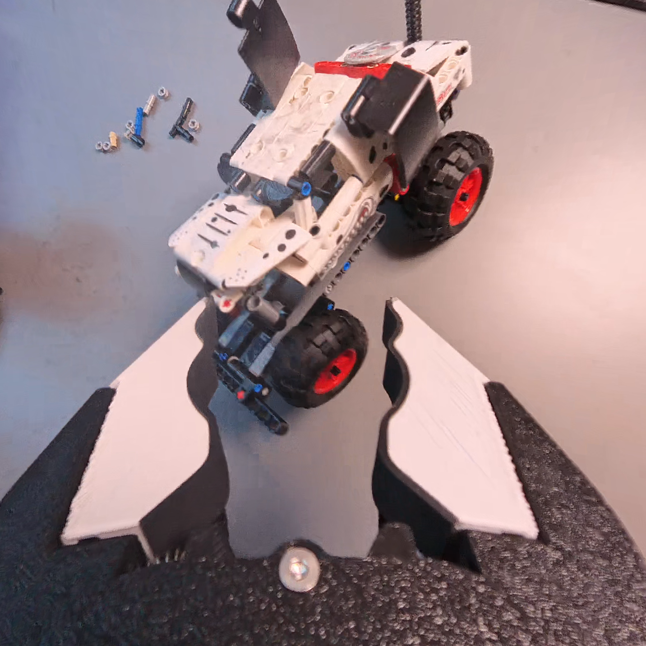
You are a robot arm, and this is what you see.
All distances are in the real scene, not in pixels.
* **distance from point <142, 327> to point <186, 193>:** 0.11 m
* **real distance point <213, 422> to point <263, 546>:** 0.21 m
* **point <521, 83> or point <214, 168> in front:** point <521, 83>
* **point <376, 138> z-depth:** 0.15 m
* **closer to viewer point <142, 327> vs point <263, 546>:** point <263, 546>
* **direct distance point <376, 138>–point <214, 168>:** 0.18 m
